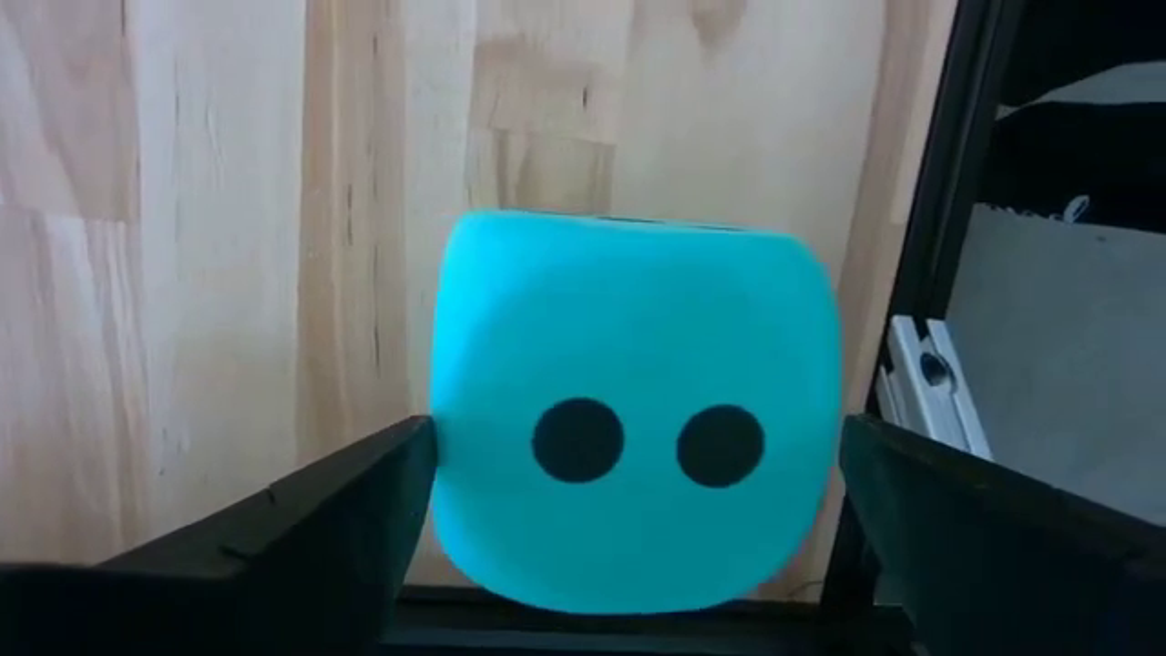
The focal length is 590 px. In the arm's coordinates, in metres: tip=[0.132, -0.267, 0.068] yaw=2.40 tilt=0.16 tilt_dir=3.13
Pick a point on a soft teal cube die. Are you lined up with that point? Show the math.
Soft teal cube die: at (629, 328)
Where the gripper would land: (642, 435)
Error right in the picture ≈ -0.003 m
Error up in the picture ≈ 0.021 m
Picture right, in the arm's axes = (cos(yaw), sin(yaw)) = (cos(2.40), sin(2.40)) = (-0.737, 0.675)
Picture up, in the arm's axes = (-sin(yaw), cos(yaw)) = (-0.675, -0.737)
Move = error right × picture right + error up × picture up = -0.003 × (-0.737, 0.675) + 0.021 × (-0.675, -0.737) = (-0.012, -0.018) m
Goal = tip + move = (0.132, -0.267) + (-0.012, -0.018) = (0.120, -0.285) m
Distance to move = √((-0.012)² + (-0.018)²) = 0.022 m
Lined up (within 0.02 m)? 0.022 ≥ 0.02, so no
